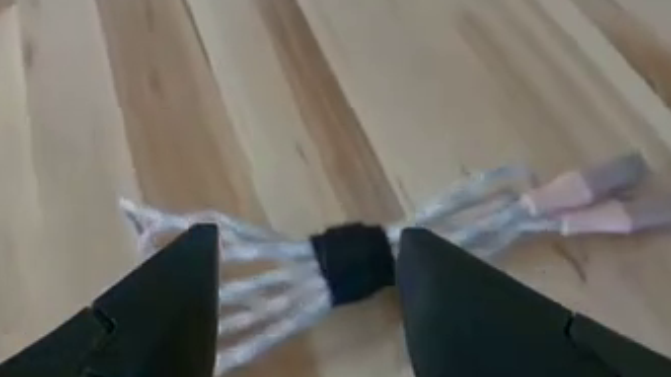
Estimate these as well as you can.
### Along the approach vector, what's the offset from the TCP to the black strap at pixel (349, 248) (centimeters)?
Depth-wise, along the approach, the black strap at pixel (349, 248) lies in front of the fingers by 8.2 cm.

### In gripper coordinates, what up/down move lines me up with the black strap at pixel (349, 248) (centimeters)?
In the tool frame, the vertical correction needed to align with the black strap at pixel (349, 248) is 4.0 cm down.

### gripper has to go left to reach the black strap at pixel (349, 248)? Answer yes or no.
no

